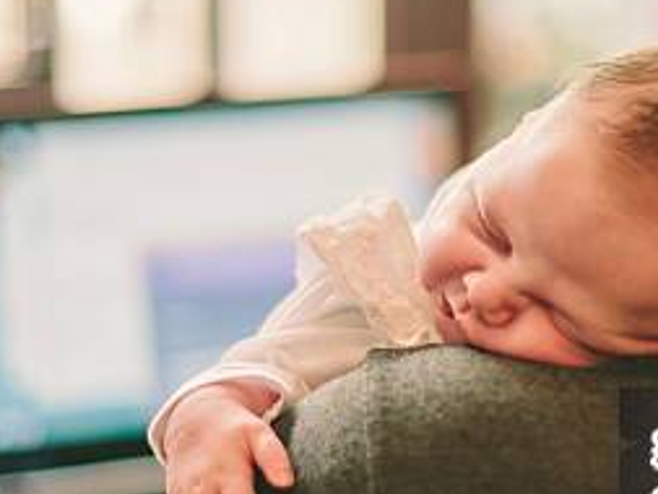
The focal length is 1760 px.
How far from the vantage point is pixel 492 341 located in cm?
82

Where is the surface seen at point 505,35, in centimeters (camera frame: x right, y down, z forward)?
(30, -36, 299)

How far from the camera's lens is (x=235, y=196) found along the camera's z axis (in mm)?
1561

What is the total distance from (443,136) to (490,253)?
32.4 inches

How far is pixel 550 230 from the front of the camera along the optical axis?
0.80 meters

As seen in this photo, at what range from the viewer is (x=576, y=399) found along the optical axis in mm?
697

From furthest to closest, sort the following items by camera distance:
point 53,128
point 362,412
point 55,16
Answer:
1. point 55,16
2. point 53,128
3. point 362,412

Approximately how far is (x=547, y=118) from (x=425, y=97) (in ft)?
2.75

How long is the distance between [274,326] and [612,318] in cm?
23

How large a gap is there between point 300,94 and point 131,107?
0.16 m

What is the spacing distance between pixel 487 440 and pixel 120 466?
91 centimetres

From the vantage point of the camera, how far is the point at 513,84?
2904mm

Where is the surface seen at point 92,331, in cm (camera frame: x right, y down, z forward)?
(-20, 7, 153)

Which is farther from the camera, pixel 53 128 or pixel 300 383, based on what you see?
pixel 53 128

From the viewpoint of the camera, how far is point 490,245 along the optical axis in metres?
0.85

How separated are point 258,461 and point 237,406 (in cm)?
8

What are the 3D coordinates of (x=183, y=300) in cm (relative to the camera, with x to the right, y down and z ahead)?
(-13, 5, 155)

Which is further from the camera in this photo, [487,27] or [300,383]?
[487,27]

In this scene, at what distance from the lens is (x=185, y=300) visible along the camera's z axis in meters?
1.55

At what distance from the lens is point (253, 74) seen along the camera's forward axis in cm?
297

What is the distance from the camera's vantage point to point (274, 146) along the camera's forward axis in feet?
5.18

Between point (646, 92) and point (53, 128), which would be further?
point (53, 128)

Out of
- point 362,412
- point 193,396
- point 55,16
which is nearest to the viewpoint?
point 362,412
